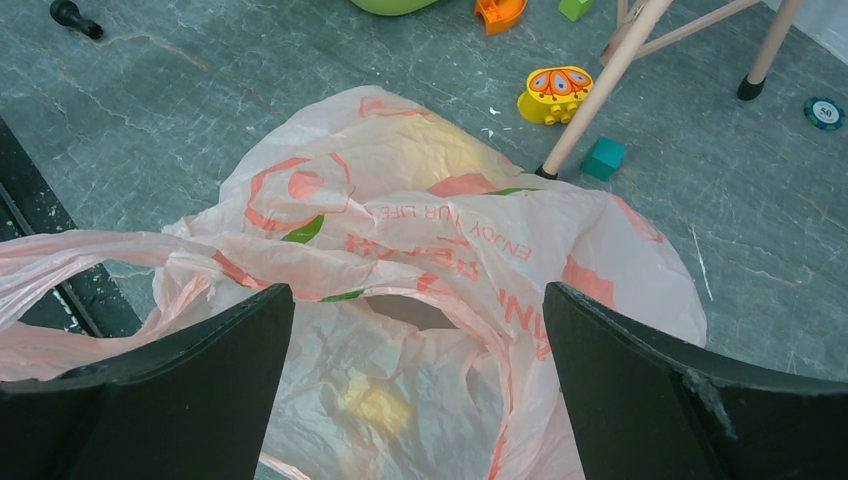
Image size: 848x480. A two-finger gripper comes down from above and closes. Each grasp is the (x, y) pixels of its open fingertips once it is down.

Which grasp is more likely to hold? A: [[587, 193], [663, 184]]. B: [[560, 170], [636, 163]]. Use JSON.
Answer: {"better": "B", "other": "misses"}

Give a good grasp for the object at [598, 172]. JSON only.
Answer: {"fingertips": [[574, 150], [621, 175]]}

